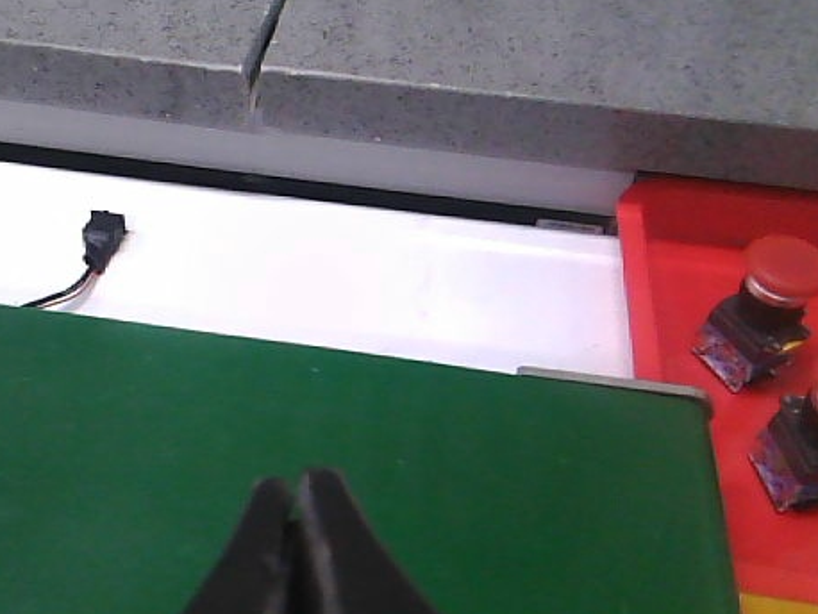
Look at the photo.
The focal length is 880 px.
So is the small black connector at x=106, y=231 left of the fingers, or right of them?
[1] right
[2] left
[2] left
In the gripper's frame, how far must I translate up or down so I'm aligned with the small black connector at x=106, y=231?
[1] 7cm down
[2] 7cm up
[1] 7cm down
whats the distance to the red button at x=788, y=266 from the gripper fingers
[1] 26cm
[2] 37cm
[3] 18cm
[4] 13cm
[2] 37cm
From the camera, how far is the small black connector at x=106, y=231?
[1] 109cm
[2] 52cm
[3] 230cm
[2] 52cm
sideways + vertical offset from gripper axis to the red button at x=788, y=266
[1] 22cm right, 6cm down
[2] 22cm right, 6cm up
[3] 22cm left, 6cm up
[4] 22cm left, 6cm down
[1] 22cm right, 6cm down
